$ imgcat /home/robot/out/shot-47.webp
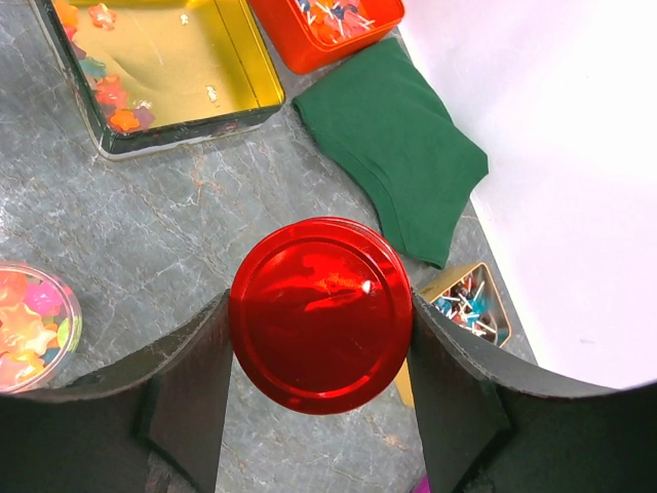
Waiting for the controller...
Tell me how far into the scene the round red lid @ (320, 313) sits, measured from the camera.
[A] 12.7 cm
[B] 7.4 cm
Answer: A
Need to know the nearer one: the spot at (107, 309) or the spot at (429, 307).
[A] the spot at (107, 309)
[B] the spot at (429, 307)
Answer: B
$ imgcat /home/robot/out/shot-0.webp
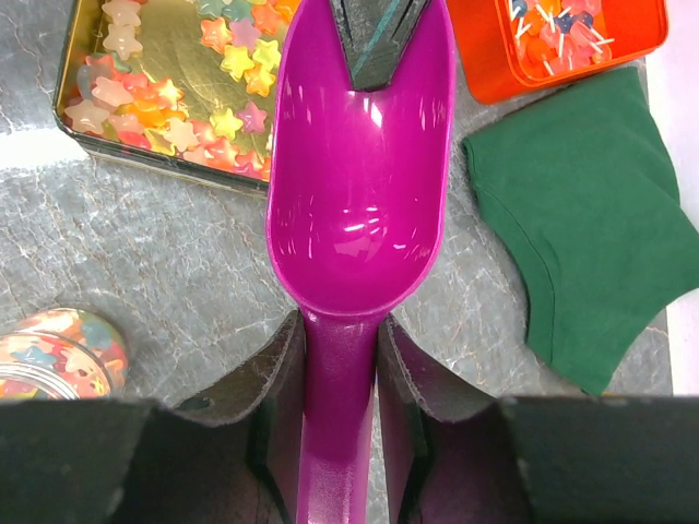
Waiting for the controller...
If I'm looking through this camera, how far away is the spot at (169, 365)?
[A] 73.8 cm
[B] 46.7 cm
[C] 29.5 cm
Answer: C
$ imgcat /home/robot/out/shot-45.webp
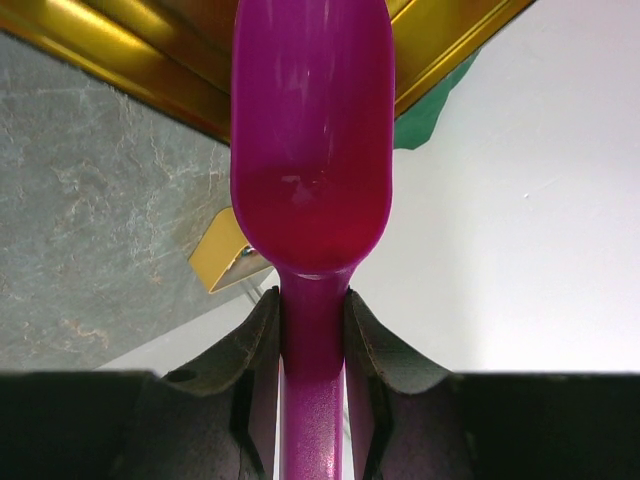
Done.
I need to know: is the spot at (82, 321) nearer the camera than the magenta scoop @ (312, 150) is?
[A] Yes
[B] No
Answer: B
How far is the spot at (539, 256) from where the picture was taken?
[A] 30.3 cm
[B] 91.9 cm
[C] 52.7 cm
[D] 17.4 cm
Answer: C
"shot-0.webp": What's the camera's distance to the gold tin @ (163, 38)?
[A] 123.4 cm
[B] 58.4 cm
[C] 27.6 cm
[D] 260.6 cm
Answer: C
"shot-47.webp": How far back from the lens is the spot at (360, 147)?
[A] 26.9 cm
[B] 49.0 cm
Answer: B
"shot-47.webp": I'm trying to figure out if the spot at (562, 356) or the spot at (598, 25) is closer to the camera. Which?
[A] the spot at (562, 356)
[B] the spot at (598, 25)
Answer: B
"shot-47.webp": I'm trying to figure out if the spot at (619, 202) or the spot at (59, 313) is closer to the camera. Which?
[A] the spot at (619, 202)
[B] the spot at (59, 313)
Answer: B
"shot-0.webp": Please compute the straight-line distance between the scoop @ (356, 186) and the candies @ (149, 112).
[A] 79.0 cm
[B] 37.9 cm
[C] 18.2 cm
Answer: C
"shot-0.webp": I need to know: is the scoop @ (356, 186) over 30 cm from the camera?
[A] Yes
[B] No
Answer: B
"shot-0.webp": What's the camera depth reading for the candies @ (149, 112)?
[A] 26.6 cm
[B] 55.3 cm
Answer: A
